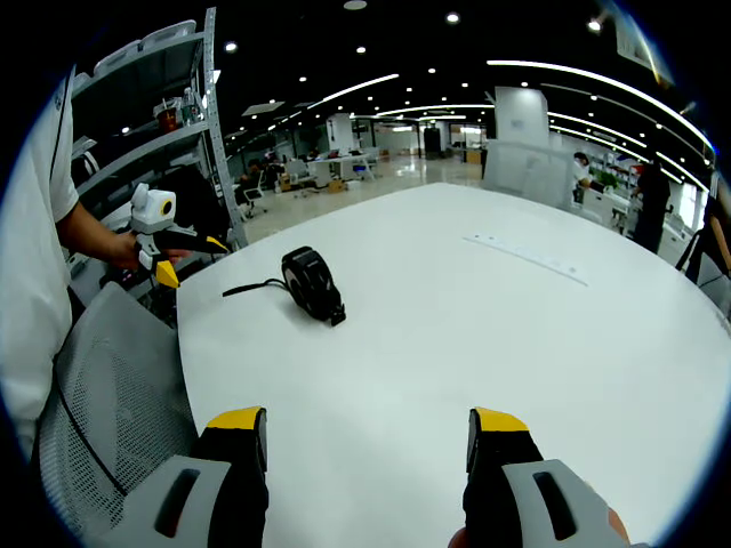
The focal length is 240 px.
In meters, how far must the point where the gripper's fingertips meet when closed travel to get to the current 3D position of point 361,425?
0.086

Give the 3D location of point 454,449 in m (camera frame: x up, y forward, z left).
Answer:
(-0.131, 0.158, -0.070)

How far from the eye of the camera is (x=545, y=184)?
0.768m

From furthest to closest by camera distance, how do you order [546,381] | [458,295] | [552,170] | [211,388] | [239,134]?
[239,134]
[552,170]
[458,295]
[211,388]
[546,381]

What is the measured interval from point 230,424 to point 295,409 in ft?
0.468

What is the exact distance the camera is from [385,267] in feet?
1.349

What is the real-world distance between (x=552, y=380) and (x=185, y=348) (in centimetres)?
50.1

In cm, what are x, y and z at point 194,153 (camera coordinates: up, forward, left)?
(91.1, 110.6, 116.1)

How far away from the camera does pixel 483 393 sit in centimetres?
19.6

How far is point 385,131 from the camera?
207.03 inches

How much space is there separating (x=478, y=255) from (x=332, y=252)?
0.289 m

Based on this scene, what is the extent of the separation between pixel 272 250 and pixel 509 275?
53.2 centimetres

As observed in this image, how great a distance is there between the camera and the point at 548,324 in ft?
0.806

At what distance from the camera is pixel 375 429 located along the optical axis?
184mm

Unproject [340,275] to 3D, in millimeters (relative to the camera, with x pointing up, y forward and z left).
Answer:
(25, 416, 48)

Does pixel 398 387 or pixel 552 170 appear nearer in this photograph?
pixel 398 387

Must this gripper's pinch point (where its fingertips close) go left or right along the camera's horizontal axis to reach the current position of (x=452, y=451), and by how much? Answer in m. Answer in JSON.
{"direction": "right", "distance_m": 0.064}

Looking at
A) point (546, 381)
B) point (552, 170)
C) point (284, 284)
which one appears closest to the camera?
point (546, 381)

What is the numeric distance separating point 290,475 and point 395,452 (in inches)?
3.58

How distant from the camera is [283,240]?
2.062 feet

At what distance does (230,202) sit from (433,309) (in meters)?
1.070

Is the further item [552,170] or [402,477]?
[552,170]

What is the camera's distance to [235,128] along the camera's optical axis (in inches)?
178.53

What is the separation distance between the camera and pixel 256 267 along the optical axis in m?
0.507

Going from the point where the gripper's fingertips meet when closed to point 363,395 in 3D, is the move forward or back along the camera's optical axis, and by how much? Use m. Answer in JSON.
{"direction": "forward", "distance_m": 0.088}

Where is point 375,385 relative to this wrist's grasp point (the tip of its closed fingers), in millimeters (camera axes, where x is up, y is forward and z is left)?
(-31, 97, -2)

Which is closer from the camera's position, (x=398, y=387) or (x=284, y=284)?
(x=398, y=387)
